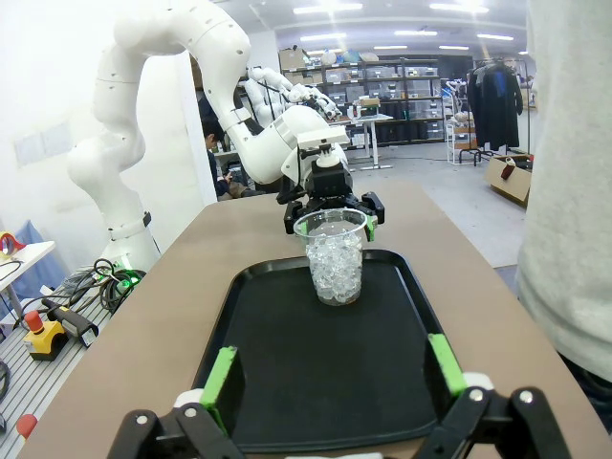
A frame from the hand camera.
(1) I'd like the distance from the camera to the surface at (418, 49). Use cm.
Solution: About 511 cm
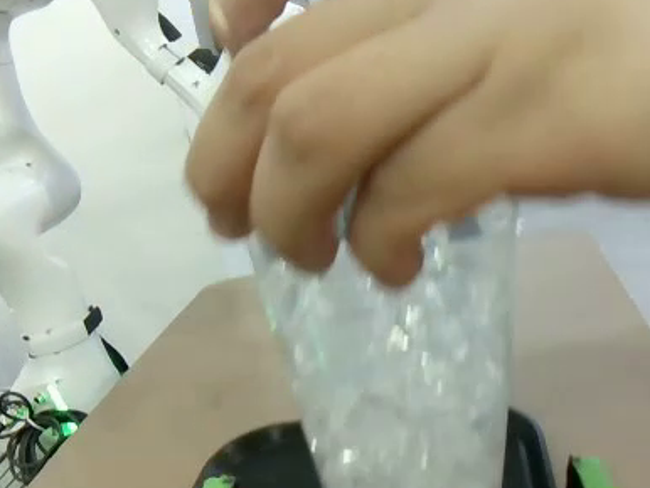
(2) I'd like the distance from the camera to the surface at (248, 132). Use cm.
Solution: About 14 cm
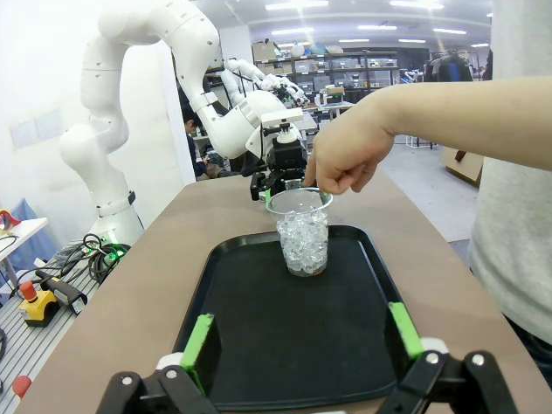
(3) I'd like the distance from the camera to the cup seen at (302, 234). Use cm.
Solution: About 39 cm
